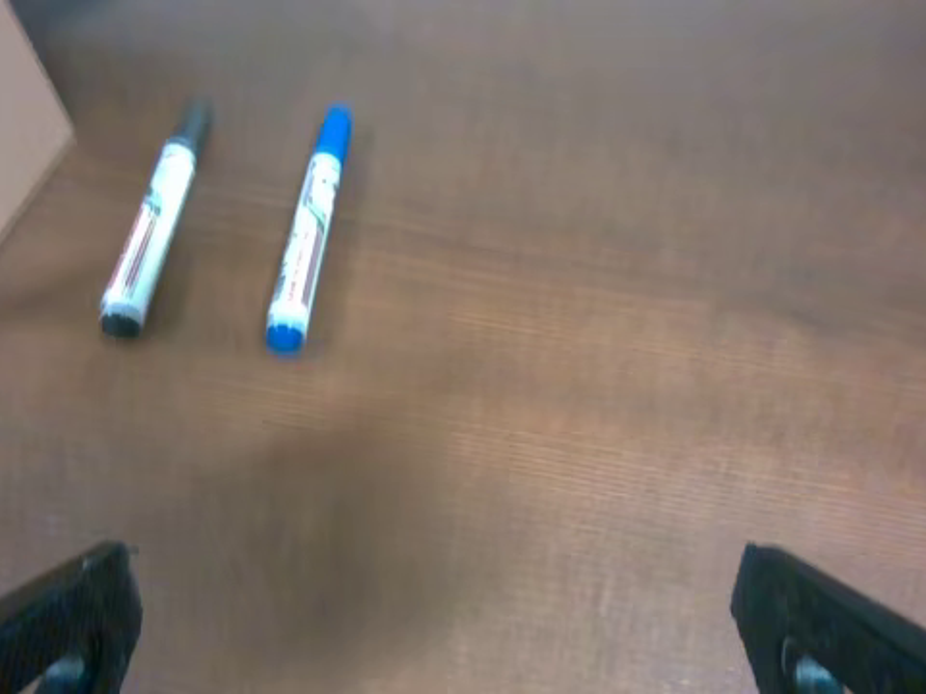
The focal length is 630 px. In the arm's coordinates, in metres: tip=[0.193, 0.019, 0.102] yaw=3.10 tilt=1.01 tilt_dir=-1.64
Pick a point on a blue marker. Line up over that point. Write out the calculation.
Blue marker: pixel (317, 201)
Where the gripper would land: (425, 663)
Offset right in the image: about -0.053 m
Offset up in the image: about 0.181 m
Image right, in the arm's axes = (cos(yaw), sin(yaw)) = (cos(3.10), sin(3.10)) = (-0.999, 0.042)
Image up, in the arm's axes = (-sin(yaw), cos(yaw)) = (-0.042, -0.999)
Move = offset right * image right + offset up * image up = -0.053 * (-0.999, 0.042) + 0.181 * (-0.042, -0.999) = (0.045, -0.183) m
Goal = tip + move = (0.193, 0.019) + (0.045, -0.183) = (0.238, -0.164) m
Distance to move = sqrt(0.045^2 + (-0.183)^2) = 0.188 m
Lined up already (within 0.02 m)? 0.188 >= 0.02, so no
